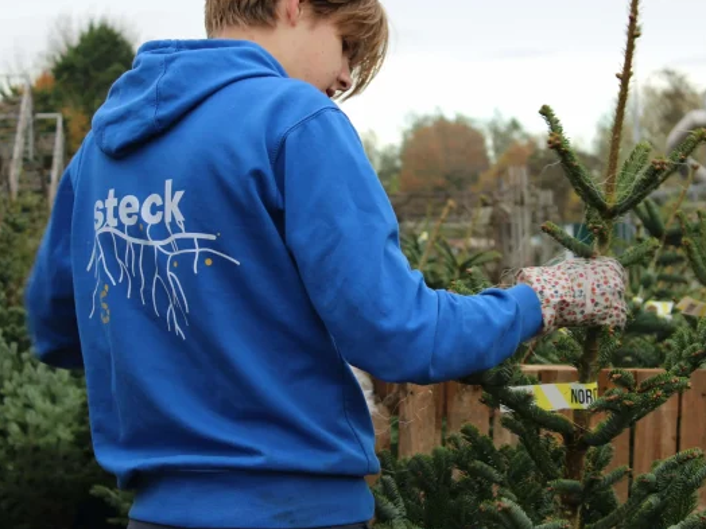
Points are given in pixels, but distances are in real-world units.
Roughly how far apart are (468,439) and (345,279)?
1071mm

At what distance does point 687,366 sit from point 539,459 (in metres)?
0.40

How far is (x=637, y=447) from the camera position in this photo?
118 inches

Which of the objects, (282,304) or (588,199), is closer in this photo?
(282,304)

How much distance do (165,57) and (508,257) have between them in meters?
12.2

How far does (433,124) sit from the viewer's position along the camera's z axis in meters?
50.1

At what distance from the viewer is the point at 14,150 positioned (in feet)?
71.3

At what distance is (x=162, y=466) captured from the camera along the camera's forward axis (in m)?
1.73

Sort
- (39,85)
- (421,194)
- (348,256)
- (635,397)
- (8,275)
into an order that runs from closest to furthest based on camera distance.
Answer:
(348,256) → (635,397) → (8,275) → (421,194) → (39,85)

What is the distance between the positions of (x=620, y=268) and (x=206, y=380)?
764mm

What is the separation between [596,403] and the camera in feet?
7.05

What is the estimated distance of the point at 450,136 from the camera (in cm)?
4881

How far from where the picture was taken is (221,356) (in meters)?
1.71

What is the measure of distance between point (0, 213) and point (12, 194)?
8.12 m

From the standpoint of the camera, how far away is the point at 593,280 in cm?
194

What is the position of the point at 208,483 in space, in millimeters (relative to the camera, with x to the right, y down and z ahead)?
(-216, 328, 1721)

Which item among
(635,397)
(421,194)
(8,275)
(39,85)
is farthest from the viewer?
(39,85)

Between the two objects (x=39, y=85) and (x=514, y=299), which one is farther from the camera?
(x=39, y=85)

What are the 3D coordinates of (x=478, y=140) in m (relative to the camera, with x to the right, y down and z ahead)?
(5.36, -5.27, 48.59)

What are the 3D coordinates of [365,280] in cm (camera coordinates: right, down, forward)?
(2, 2, 162)

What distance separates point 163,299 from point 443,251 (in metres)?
4.76

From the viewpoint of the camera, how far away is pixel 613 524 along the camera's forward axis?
2.31 m

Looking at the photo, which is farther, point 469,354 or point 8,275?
point 8,275
